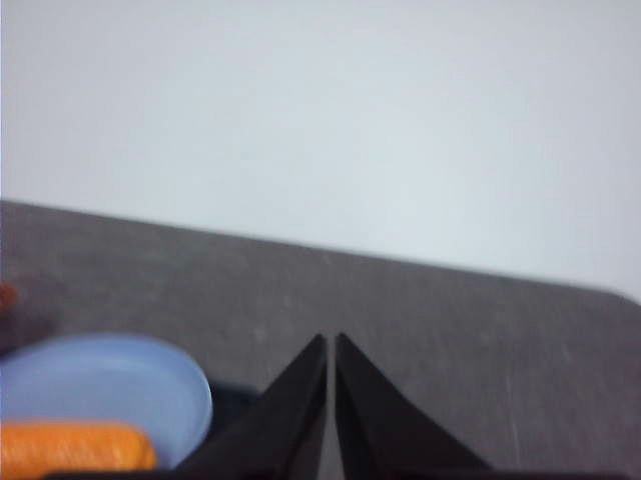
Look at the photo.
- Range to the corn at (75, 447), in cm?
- Approx. 30 centimeters
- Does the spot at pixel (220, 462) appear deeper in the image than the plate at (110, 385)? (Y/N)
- N
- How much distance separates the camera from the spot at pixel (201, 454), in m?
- Approx. 0.07 meters
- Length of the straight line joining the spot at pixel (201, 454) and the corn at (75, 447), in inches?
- Approx. 12 inches
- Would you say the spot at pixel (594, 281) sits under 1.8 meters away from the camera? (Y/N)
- Y
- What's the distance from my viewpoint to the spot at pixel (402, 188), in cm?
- Approx. 73 centimeters
